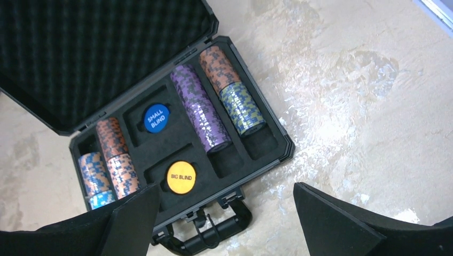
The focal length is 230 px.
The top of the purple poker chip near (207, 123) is 2.8 inches above the floor.
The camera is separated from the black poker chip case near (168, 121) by 14.4 inches.
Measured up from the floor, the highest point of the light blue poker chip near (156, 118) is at 1.5 inches.
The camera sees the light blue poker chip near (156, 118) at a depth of 14.9 inches.
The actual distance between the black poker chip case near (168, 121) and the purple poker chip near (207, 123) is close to 3.4 inches.
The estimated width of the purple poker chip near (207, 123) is 1.4 inches.
